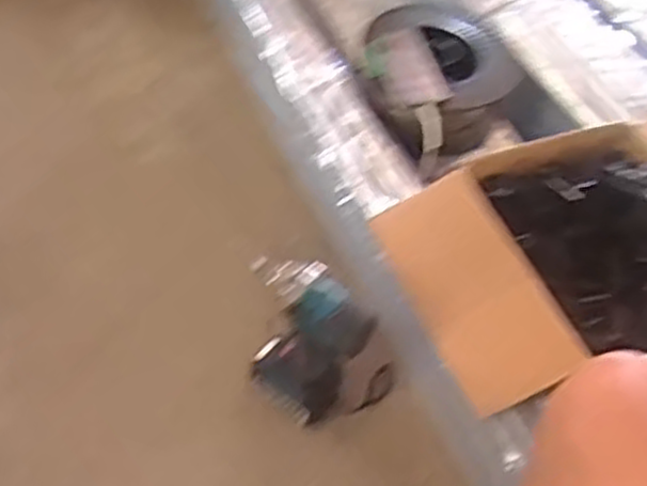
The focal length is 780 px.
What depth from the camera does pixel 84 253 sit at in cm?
116.6

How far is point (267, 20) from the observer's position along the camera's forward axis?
1252 mm

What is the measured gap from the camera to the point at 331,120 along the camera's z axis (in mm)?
1156

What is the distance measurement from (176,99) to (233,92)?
107 mm

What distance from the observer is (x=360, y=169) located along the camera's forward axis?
109.5cm

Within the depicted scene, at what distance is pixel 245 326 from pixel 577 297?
0.429 metres

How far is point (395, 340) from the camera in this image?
1.094 meters

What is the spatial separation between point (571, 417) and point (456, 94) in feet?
2.189

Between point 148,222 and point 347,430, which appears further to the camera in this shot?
point 148,222

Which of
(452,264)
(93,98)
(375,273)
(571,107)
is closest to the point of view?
(452,264)

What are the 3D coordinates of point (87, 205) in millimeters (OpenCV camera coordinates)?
(-375, -59, 1213)

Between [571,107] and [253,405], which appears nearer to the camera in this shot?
[253,405]

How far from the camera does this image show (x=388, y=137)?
113.1 cm

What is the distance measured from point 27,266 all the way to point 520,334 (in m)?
0.709

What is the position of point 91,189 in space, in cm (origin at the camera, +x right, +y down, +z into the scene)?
(-37.3, -8.6, 123.1)

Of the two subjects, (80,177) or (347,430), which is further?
(80,177)

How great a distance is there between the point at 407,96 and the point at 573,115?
259mm

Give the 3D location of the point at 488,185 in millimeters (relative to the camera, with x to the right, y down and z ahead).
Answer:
(221, -78, 1090)

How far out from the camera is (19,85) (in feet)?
4.582

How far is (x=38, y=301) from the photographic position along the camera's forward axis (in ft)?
3.656

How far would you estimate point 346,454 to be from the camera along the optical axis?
101.5cm

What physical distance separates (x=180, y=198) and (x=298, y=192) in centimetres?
18.9

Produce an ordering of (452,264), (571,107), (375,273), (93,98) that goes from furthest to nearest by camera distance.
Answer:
(93,98) > (571,107) > (375,273) > (452,264)
